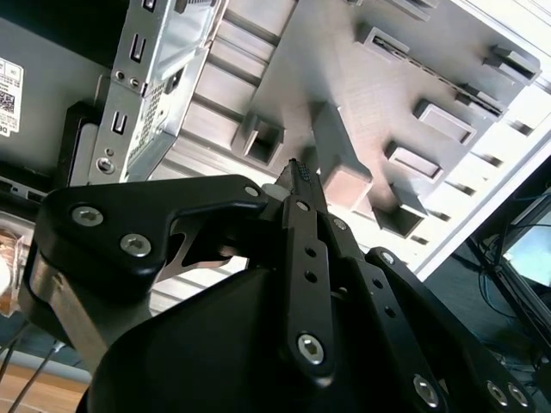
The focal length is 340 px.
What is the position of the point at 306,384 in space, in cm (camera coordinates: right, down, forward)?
(0.6, 3.3, 6.1)

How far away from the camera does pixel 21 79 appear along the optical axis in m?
0.168

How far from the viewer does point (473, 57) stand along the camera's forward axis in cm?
29.7

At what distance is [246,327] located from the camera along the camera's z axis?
0.073 meters

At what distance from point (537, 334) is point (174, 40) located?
1.133 metres

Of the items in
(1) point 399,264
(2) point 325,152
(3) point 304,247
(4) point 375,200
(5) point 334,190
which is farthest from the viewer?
(4) point 375,200

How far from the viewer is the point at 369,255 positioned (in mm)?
121

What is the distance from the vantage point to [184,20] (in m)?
0.173

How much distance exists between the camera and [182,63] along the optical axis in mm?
208

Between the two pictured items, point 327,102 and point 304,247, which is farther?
point 327,102

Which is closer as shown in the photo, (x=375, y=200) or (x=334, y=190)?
(x=334, y=190)

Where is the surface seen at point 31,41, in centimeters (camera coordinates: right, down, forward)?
(-11.5, -7.7, 15.9)

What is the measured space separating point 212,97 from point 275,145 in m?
0.079

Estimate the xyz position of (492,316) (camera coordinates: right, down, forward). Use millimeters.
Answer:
(1066, 549, 1645)

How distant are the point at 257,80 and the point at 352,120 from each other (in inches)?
3.86

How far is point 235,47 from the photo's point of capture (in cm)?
30.4

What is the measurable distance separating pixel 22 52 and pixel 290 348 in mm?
187

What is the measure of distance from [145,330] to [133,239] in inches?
0.89

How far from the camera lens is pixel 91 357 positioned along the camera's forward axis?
71mm

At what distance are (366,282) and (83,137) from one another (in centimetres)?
15.6

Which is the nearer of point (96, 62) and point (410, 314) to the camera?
point (410, 314)

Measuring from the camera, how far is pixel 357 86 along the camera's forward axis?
31.4 cm

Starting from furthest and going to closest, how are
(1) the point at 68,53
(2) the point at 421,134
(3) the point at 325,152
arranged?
(2) the point at 421,134 > (3) the point at 325,152 > (1) the point at 68,53
